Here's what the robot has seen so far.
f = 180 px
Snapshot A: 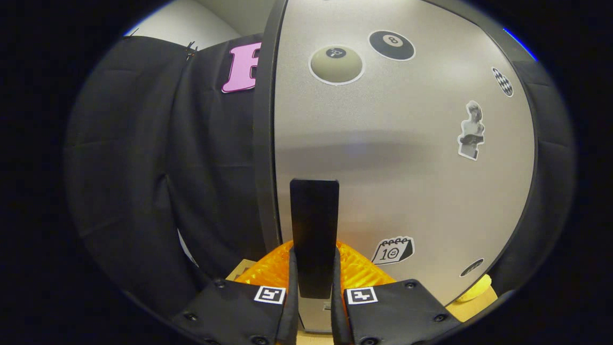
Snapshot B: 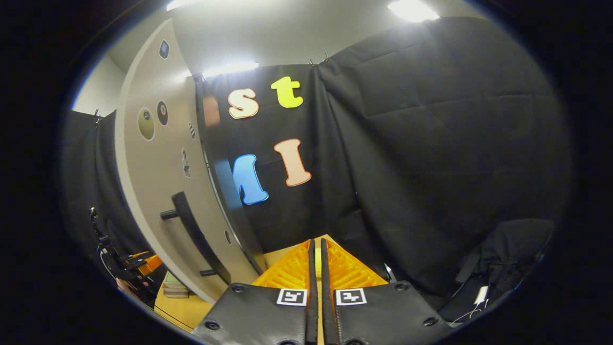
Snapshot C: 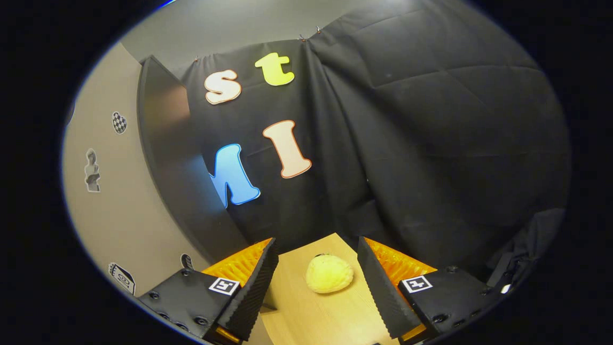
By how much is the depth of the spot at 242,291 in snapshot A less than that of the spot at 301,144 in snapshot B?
97.6 cm
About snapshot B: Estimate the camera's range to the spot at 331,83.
101.2 cm
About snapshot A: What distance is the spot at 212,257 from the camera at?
56.5 cm
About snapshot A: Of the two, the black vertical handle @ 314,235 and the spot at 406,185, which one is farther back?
the spot at 406,185
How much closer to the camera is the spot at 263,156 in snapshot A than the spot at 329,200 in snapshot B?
92.5 cm
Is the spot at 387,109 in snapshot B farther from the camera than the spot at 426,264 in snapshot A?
yes
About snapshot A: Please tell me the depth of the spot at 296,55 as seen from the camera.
11.8 cm
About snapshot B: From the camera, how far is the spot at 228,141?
87.1 cm
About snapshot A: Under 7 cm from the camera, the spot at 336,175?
no
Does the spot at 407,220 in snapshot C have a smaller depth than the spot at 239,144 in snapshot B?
yes
